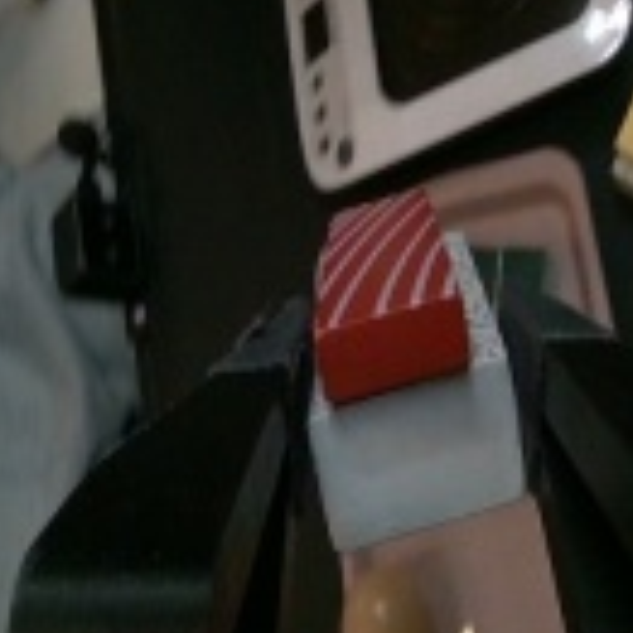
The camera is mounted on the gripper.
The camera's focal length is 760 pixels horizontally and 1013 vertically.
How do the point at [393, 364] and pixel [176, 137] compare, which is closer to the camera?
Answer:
point at [393, 364]
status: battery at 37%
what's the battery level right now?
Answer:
37%
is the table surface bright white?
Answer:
no, the table surface is dark.
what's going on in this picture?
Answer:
a black gripper is over a dark table, with a red striped block on a pale block between its jaws and a pink tray and a white device nearby.
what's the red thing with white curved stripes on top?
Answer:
a red striped block
